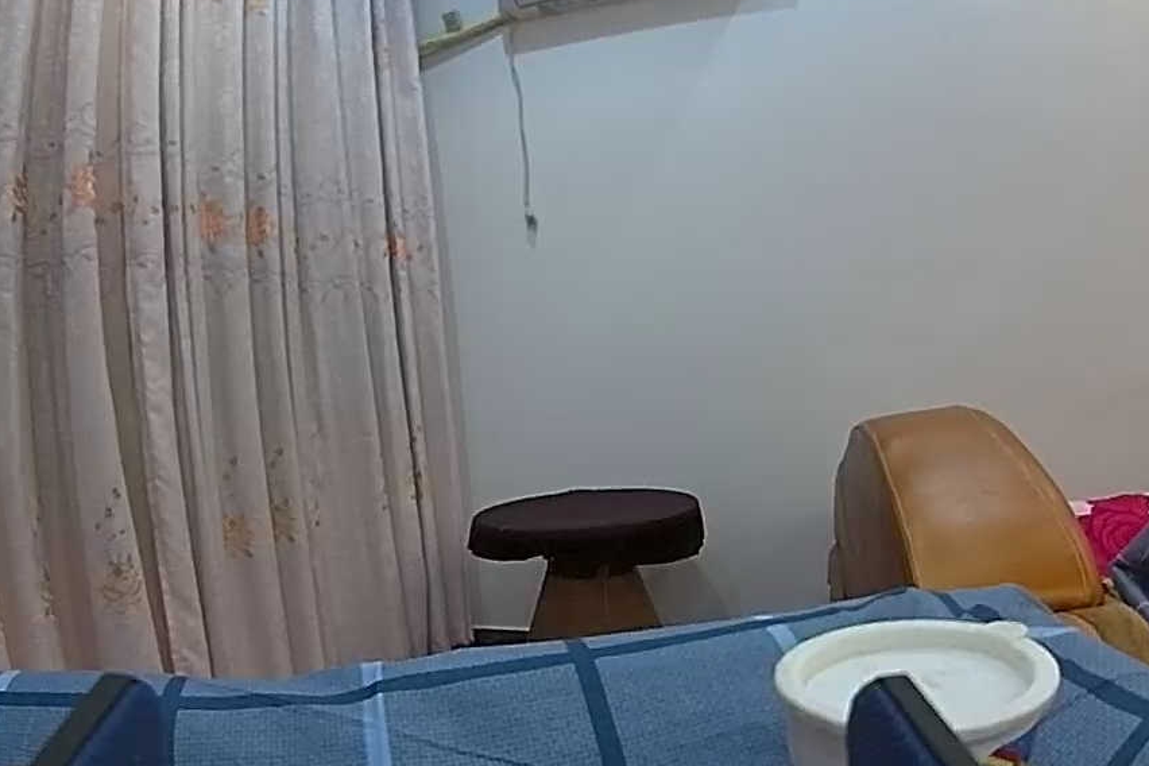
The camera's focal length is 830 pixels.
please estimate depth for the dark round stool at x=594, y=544 203.4 cm.
